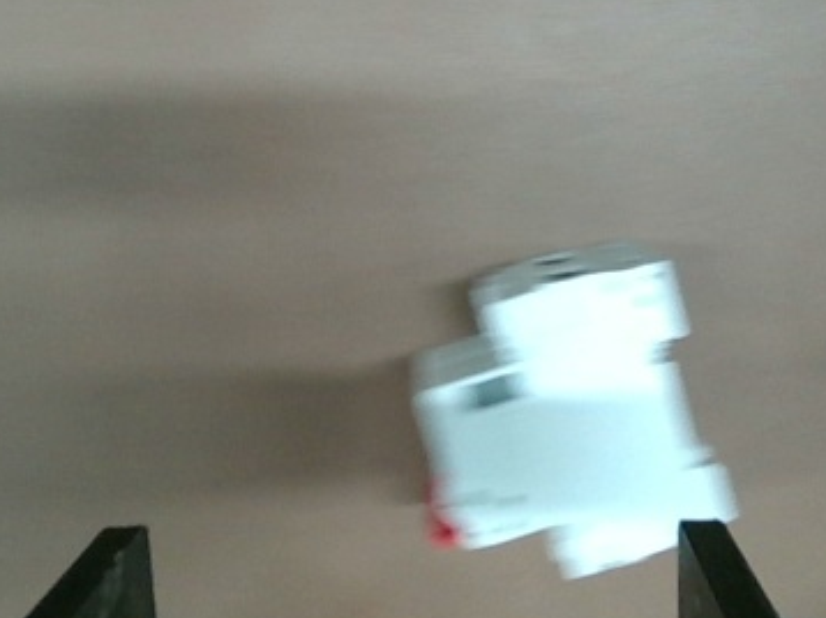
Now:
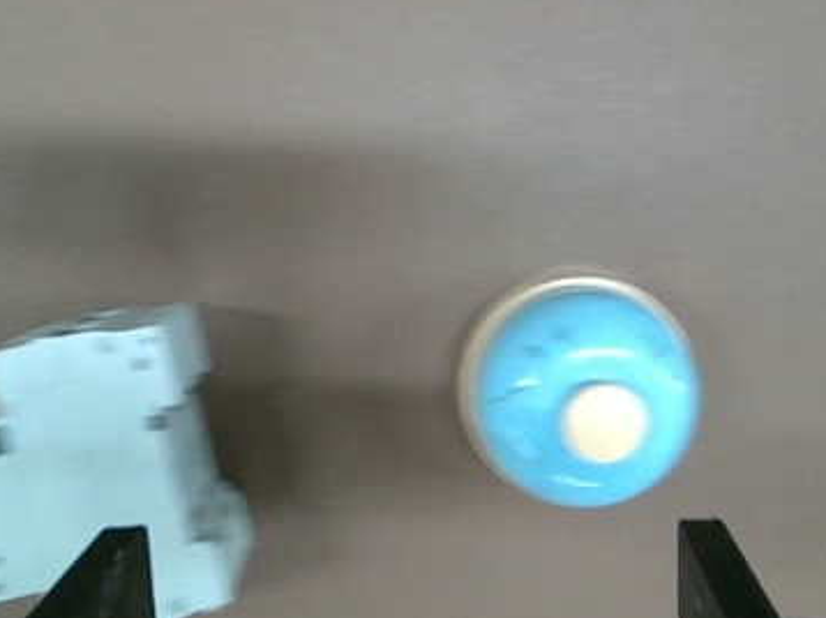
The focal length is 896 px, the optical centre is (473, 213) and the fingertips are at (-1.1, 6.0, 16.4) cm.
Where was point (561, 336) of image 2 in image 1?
out of view
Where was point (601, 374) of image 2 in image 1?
out of view
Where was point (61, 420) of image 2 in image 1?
[573, 362]
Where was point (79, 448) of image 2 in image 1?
[589, 388]
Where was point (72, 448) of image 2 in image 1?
[583, 389]
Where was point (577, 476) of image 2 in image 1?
out of view
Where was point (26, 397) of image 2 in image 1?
[540, 341]
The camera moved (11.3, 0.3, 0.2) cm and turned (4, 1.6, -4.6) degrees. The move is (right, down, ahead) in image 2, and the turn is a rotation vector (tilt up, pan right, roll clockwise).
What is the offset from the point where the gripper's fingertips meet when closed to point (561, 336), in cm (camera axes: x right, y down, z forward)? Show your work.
Match in image 1: out of view, so can't triangulate
Depth by eye ≈ 23.0 cm
Right of the camera = (x − centre x) × depth ÷ focal length = (561 − 473) × 23.0 ÷ 896 = 2.3 cm
Down from the camera = (y − centre y) × depth ÷ focal length = (336 − 213) × 23.0 ÷ 896 = 3.2 cm
From the fingertips = (right, down, depth) − fingertips = (2.3, 3.2, 23.0) − (-1.1, 6.0, 16.4) = (3.4, -2.8, 6.6) cm
Between the fingers? no
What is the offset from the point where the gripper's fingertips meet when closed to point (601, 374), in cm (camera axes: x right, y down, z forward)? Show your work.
Match in image 1: out of view, so can't triangulate
Depth by eye ≈ 22.6 cm
Right of the camera = (x − centre x) × depth ÷ focal length = (601 − 473) × 22.6 ÷ 896 = 3.2 cm
Down from the camera = (y − centre y) × depth ÷ focal length = (374 − 213) × 22.6 ÷ 896 = 4.1 cm
From the fingertips = (right, down, depth) − fingertips = (3.2, 4.1, 22.6) − (-1.1, 6.0, 16.4) = (4.3, -1.9, 6.2) cm
Between the fingers? no
